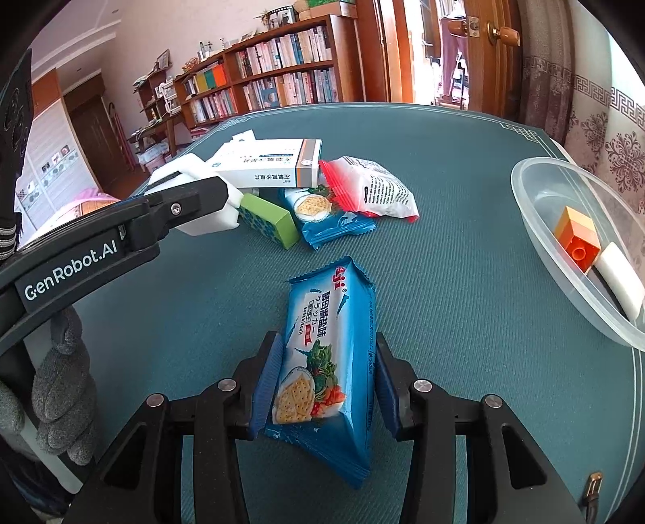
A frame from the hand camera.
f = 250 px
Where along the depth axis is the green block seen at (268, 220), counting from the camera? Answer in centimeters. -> 17.0
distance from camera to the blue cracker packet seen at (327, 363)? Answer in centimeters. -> 9.3
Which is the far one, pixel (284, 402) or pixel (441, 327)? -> pixel (441, 327)
